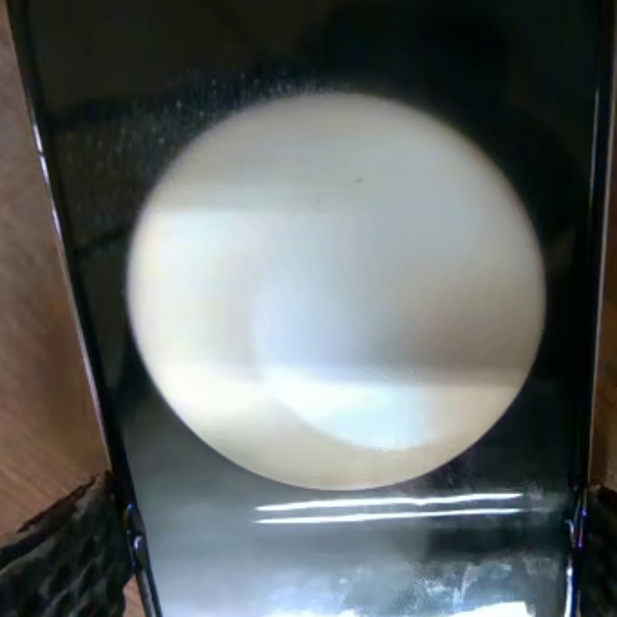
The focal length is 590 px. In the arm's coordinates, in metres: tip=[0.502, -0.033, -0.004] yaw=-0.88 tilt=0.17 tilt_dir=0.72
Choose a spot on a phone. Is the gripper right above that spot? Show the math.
Phone: pixel (438, 550)
Spot straight below the gripper: (359, 516)
Error right in the picture ≈ 0.013 m
Error up in the picture ≈ -0.006 m
Picture right, in the arm's axes = (cos(yaw), sin(yaw)) = (cos(-0.88), sin(-0.88)) = (0.637, -0.771)
Picture up, in the arm's axes = (-sin(yaw), cos(yaw)) = (0.771, 0.637)
Move = error right · picture right + error up · picture up = 0.013 · (0.637, -0.771) + (-0.006) · (0.771, 0.637) = (0.004, -0.014) m
New position = tip + move = (0.502, -0.033) + (0.004, -0.014) = (0.506, -0.047) m
Distance to move = √(0.004² + (-0.014)²) = 0.015 m
Lined up (within 0.02 m)? 0.015 < 0.02, so yes
